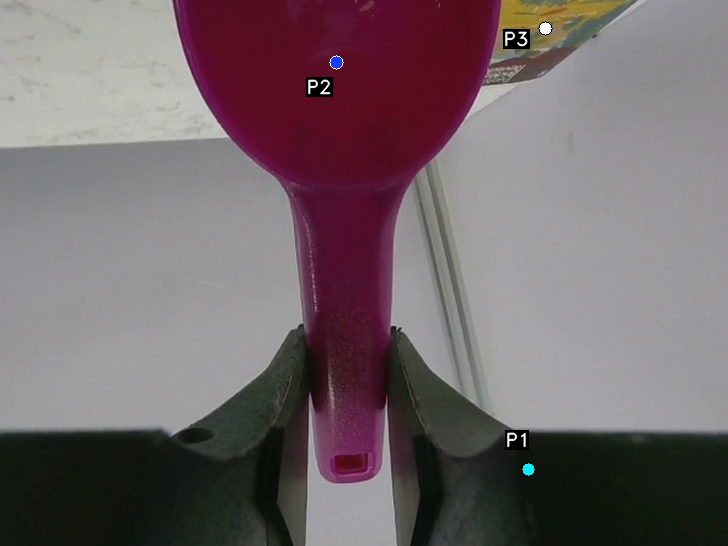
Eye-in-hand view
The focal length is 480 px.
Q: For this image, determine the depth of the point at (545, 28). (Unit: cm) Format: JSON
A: {"result_cm": 33.8}
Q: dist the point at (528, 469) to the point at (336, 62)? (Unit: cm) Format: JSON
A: {"result_cm": 7.5}
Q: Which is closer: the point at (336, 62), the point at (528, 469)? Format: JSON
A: {"result": "point at (528, 469)"}
